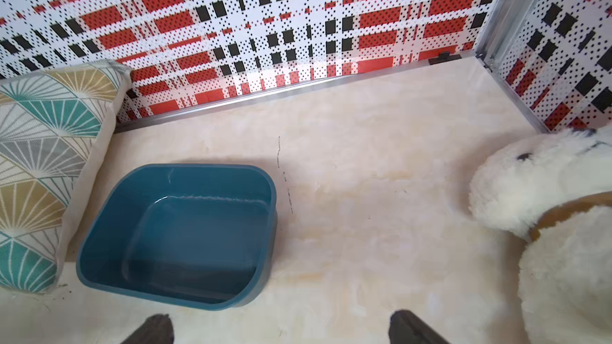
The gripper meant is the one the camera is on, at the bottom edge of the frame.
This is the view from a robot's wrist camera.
Question: Distance from the end of the fingers to the dark teal storage box at 179,242, please.
A) 29.2cm B) 14.2cm
Answer: A) 29.2cm

